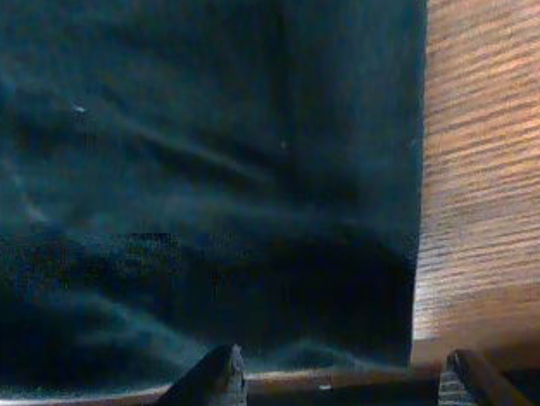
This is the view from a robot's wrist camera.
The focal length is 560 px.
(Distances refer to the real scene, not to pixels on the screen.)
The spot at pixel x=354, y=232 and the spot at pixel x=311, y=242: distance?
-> 9 millimetres
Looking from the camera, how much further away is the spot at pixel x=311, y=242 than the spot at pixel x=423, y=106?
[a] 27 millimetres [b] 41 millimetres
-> [a] 27 millimetres
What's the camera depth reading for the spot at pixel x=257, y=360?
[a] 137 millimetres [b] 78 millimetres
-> [a] 137 millimetres
